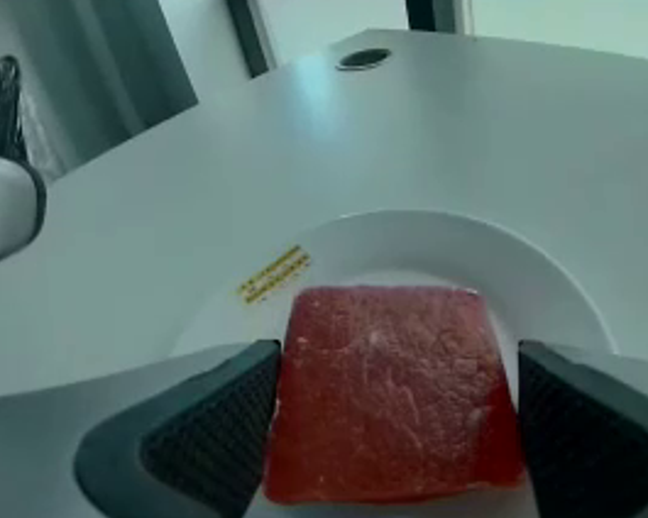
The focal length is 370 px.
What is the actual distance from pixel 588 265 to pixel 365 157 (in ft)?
0.48

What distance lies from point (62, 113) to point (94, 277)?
2.24 metres

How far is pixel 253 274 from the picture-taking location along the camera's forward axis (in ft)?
0.54

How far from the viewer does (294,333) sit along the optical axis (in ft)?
0.36

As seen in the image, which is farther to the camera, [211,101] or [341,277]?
[211,101]

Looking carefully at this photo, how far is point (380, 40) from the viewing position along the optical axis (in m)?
0.41

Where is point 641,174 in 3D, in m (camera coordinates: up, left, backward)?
(0.036, -0.169, -0.150)

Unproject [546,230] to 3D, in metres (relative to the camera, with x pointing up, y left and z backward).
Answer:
(0.009, -0.101, -0.151)

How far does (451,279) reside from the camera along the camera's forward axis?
0.470 feet

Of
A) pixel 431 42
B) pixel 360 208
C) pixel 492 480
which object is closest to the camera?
pixel 492 480

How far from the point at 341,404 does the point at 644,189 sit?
0.584ft

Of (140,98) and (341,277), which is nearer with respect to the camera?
(341,277)

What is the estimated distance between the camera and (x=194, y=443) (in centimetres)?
7.2

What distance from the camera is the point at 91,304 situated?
20.8 cm

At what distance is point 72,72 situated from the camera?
68.17 inches

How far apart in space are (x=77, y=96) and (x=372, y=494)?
2.43 metres

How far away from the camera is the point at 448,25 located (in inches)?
25.21
